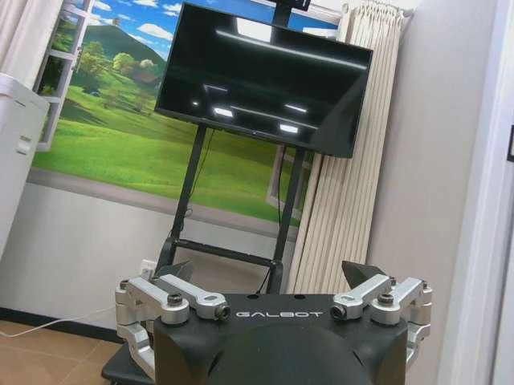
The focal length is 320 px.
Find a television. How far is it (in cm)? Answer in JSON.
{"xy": [255, 79], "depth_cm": 148.7}
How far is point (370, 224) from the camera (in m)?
1.592
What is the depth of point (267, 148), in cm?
171.0
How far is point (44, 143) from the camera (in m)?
1.610
